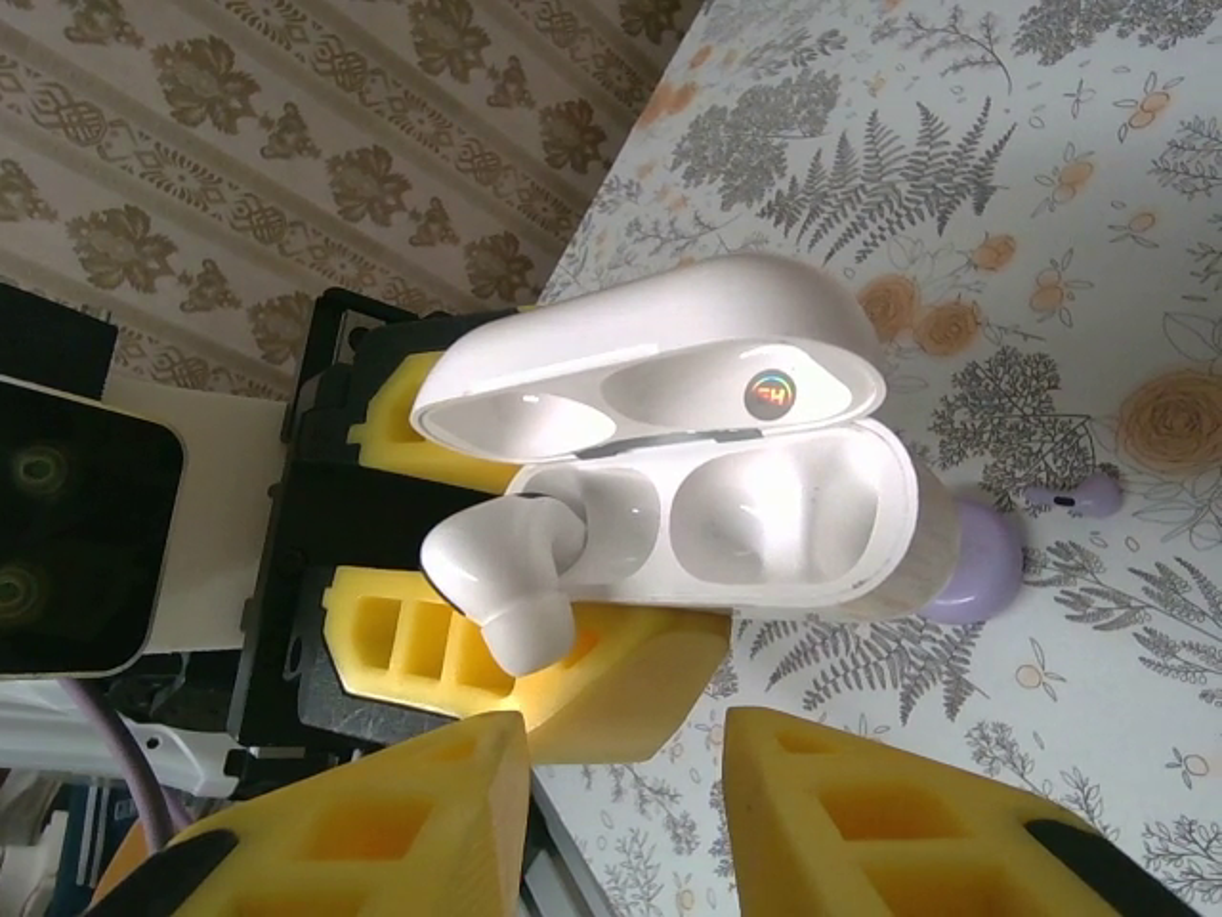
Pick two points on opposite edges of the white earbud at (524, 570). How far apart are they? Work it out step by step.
Real size ~ 2.1 cm
Edges: (467, 618), (583, 522)
Apparent size = sqrt((583 - 467)**2 + (618 - 522)**2) = 151 px
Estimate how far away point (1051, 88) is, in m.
0.348
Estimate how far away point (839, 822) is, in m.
0.070
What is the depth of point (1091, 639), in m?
0.254
